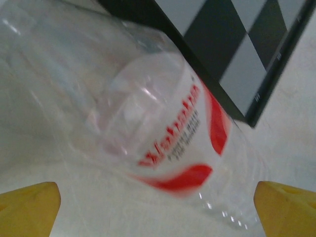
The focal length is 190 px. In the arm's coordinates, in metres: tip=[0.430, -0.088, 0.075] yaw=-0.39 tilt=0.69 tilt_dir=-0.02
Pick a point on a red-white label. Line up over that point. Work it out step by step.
Red-white label: at (167, 133)
Spot straight below the gripper: (156, 192)
Offset right in the image: about -0.005 m, after correcting for the viewing angle (in raw pixels, the point is right of the landing spot)
Offset up in the image: about 0.034 m
Image right, in the arm's axes = (cos(yaw), sin(yaw)) = (cos(-0.39), sin(-0.39)) = (0.925, -0.380)
Image up, in the arm's axes = (-sin(yaw), cos(yaw)) = (0.380, 0.925)
Move = offset right * image right + offset up * image up = -0.005 * (0.925, -0.380) + 0.034 * (0.380, 0.925) = (0.008, 0.033) m
Target = tip + move = (0.430, -0.088) + (0.008, 0.033) = (0.438, -0.055) m
Length of the move = sqrt(0.008^2 + 0.033^2) = 0.034 m
Lined up to begin with (within 0.02 m)? 0.034 >= 0.02, so no
